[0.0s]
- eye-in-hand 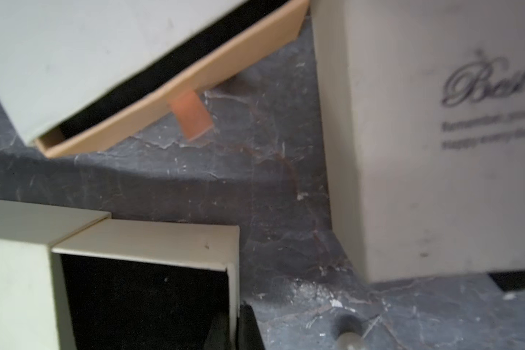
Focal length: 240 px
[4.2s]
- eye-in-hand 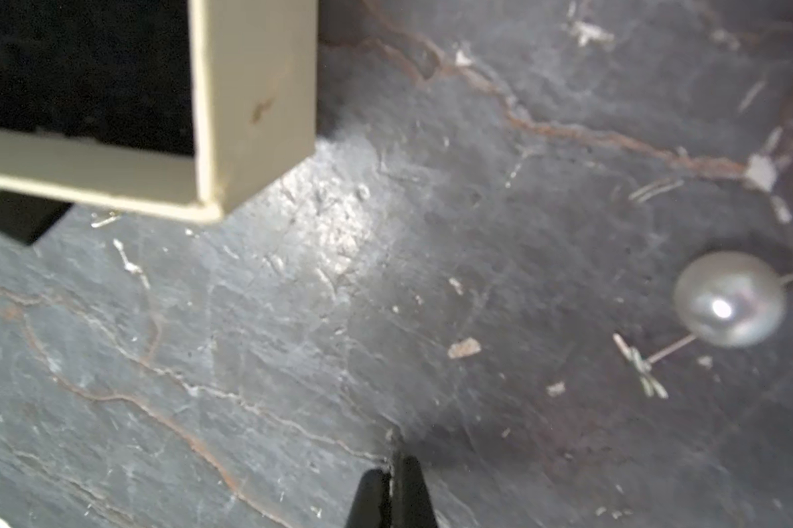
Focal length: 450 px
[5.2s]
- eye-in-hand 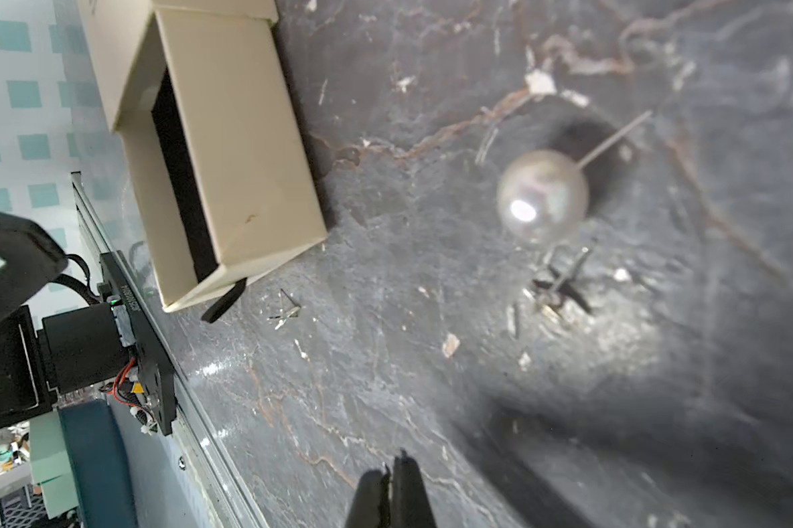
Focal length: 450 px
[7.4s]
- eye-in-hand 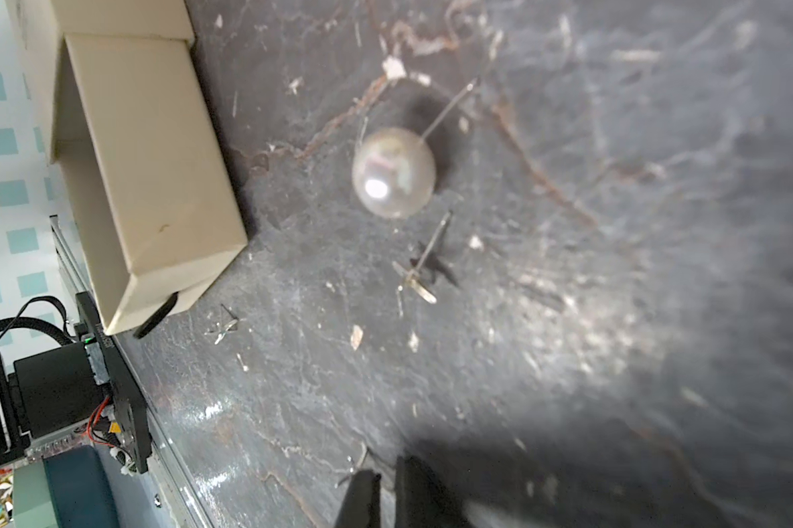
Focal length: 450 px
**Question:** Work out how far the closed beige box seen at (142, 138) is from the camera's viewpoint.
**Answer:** 12.0cm.

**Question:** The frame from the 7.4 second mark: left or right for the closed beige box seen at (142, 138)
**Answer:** Confirmed: left.

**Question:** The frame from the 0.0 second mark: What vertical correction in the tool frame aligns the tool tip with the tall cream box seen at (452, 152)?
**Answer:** The tall cream box seen at (452, 152) is 7.0cm up.

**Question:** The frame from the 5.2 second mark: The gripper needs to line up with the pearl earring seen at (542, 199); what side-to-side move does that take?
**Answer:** Best guess: 2.3cm right.

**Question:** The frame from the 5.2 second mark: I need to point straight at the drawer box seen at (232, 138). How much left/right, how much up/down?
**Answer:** Shift it 4.0cm left and 6.0cm up.

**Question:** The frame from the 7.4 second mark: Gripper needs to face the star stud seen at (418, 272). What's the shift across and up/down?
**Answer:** About 0.6cm right and 4.8cm up.

